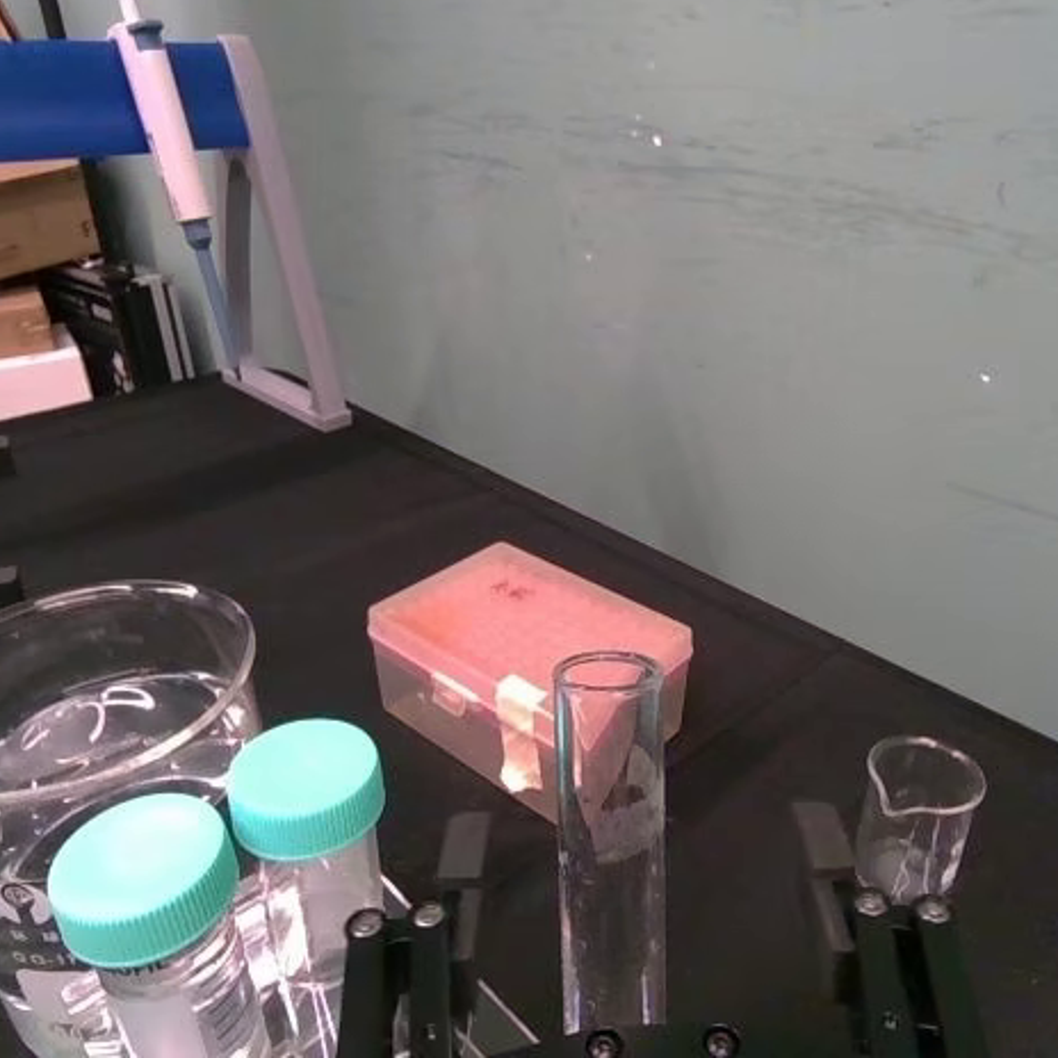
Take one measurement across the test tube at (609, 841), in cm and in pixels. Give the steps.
Actual size ≈ 1.7 cm
Opposite edges: (560, 842), (662, 841)
Size in the image = √((662 − 560)² + (842 − 841)²) = 102 px
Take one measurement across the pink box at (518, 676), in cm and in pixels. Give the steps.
Actual size ≈ 9.5 cm
Opposite edges: (462, 762), (584, 579)
Size in the image = √((584 − 462)² + (762 − 579)²) = 220 px
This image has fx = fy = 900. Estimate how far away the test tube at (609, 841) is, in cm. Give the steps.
Distance from the camera = focal length × actual size / size in the image = 900 × 1.7 / 102 = 15.0 cm
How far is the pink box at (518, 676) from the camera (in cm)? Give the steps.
Distance from the camera = focal length × actual size / size in the image = 900 × 9.5 / 220 = 38.9 cm
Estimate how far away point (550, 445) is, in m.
1.035
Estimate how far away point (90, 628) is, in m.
0.273
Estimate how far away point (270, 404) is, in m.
0.749
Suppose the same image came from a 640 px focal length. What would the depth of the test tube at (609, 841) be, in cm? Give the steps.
Distance from the camera = focal length × actual size / size in the image = 640 × 1.7 / 102 = 10.7 cm
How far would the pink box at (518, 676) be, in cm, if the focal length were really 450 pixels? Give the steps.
Distance from the camera = focal length × actual size / size in the image = 450 × 9.5 / 220 = 19.4 cm
